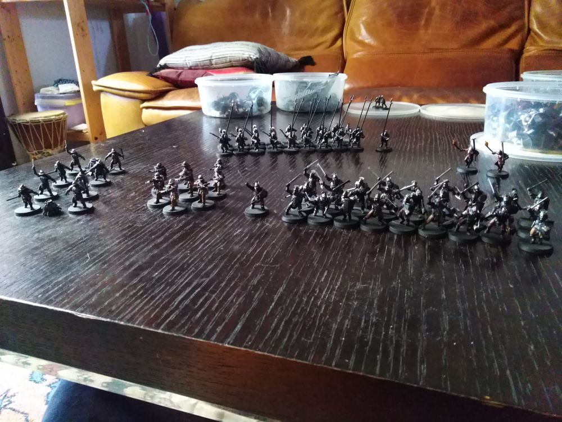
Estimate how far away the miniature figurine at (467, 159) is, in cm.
54.1
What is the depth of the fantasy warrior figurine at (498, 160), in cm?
52.3
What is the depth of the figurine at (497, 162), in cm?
52.3
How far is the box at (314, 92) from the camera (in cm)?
105.5
